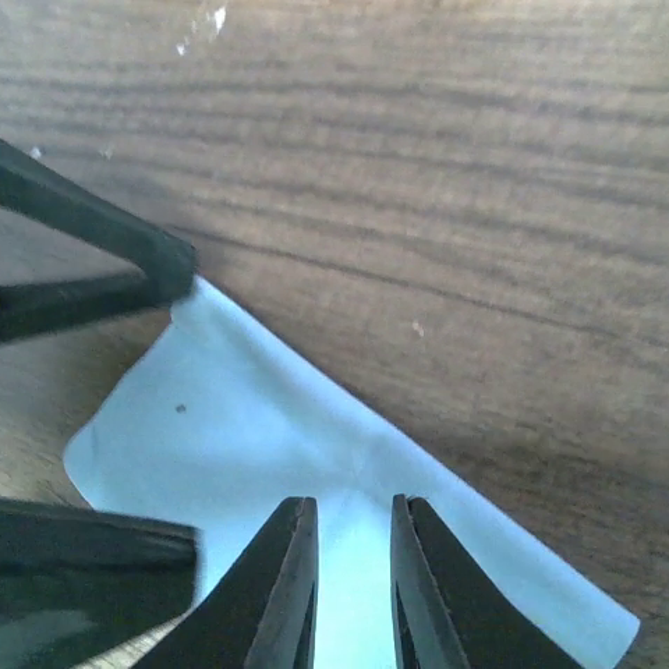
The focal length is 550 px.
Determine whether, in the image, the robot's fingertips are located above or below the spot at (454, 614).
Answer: The robot's fingertips appear above the spot at (454, 614) in the image.
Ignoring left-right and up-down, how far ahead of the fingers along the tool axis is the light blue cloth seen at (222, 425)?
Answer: Looks like 2.0 in.
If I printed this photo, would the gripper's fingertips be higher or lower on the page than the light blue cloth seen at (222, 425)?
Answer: The gripper's fingertips are lower in the photo.
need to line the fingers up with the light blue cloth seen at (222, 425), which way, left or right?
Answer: That's left.
